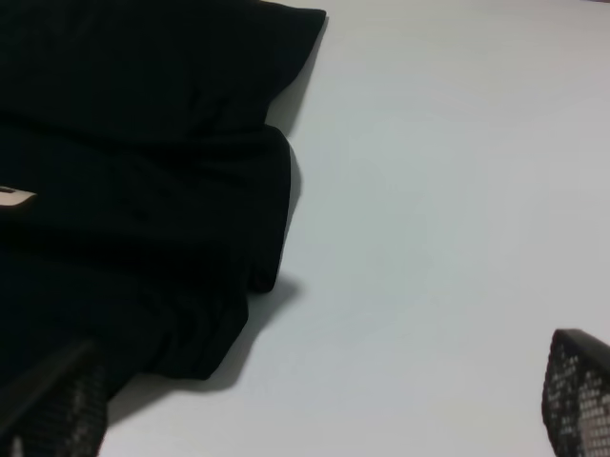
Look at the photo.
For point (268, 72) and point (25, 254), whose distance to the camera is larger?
point (268, 72)
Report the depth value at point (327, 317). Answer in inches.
15.5
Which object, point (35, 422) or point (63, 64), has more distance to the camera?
point (63, 64)
